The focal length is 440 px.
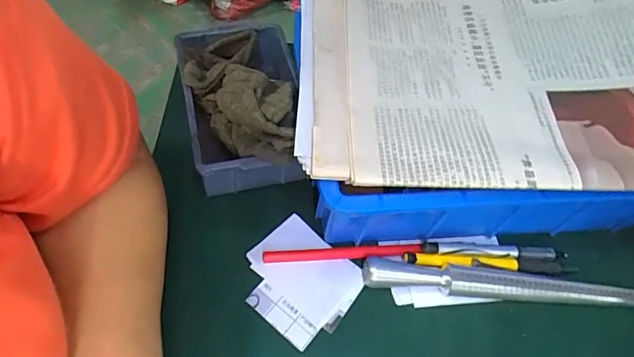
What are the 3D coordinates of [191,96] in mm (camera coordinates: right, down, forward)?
(-103, -67, 353)

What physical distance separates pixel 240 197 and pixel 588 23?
11.69 inches

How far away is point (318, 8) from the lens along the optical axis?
0.36 meters

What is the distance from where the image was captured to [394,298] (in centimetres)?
33.5

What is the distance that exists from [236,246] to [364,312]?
108mm

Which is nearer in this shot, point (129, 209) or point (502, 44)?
point (129, 209)

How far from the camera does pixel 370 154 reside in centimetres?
27.6

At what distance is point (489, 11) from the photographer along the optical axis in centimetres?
34.8

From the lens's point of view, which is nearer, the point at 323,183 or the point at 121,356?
the point at 121,356

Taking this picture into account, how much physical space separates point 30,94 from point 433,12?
0.956ft

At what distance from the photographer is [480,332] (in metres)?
0.33

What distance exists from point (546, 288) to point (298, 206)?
0.20 metres

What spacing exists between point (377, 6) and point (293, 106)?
11.6 centimetres

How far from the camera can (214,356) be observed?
0.30 metres

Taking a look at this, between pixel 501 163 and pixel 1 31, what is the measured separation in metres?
0.27

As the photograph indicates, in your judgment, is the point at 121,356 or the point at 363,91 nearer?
the point at 121,356

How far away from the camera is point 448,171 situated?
0.27m

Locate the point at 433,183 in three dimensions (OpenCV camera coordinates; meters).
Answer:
(0.070, 0.002, 0.269)

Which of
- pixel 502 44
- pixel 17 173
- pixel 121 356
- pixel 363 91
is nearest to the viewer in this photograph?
pixel 17 173

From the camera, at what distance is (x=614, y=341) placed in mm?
335

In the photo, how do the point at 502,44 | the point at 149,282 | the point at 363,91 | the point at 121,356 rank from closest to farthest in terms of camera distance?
1. the point at 121,356
2. the point at 149,282
3. the point at 363,91
4. the point at 502,44

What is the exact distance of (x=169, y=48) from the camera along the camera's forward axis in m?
1.79

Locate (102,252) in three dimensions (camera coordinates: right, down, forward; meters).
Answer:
(-0.129, 0.044, 0.260)
